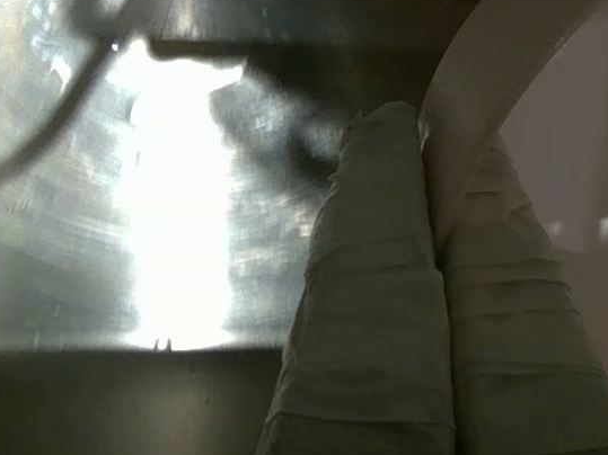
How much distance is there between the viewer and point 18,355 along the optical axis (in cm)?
25.1

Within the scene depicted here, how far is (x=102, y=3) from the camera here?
0.19m

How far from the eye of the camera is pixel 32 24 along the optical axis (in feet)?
0.64

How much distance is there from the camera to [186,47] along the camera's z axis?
19.9cm

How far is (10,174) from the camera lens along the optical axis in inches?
8.57

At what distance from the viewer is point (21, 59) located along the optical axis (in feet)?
0.66

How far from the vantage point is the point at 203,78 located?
204 millimetres

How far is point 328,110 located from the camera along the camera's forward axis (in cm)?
21.1

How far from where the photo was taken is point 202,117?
21.2 centimetres
